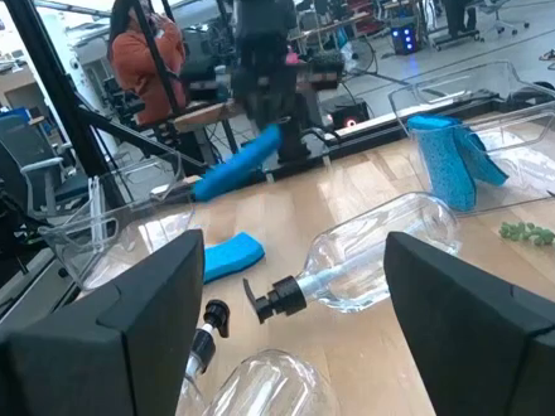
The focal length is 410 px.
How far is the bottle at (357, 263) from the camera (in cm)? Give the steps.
Physical span ≈ 19.9 cm
Endpoints: (256, 314), (452, 216)
Span in pixels = √((452 − 256)² + (314 − 216)²) = 219 px
Distance = focal length × physical span ÷ span in pixels = 410 × 19.9 ÷ 219 = 37.3 cm
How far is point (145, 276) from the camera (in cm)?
7.6
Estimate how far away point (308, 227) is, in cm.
55.8
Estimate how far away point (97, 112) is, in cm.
76.8
